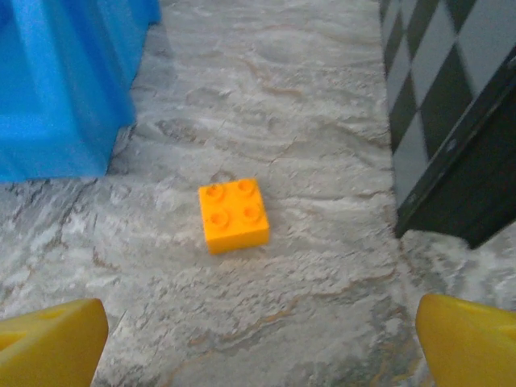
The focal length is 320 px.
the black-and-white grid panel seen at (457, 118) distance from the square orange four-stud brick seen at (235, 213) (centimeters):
10.6
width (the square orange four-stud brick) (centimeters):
3.1
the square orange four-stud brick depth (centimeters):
15.9
